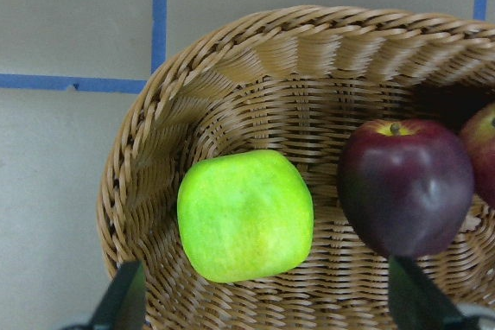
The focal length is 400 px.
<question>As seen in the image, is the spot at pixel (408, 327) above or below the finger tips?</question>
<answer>below</answer>
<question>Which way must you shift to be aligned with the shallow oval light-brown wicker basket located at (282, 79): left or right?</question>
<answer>right</answer>
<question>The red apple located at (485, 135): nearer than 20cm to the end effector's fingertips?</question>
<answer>yes</answer>
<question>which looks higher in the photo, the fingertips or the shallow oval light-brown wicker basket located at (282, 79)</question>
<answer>the shallow oval light-brown wicker basket located at (282, 79)</answer>
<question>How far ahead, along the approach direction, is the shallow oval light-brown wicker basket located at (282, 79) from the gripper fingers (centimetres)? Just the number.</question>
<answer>12.2</answer>
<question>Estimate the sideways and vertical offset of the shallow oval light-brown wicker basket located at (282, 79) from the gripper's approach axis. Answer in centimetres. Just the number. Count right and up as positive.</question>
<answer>[2.1, 7.4]</answer>
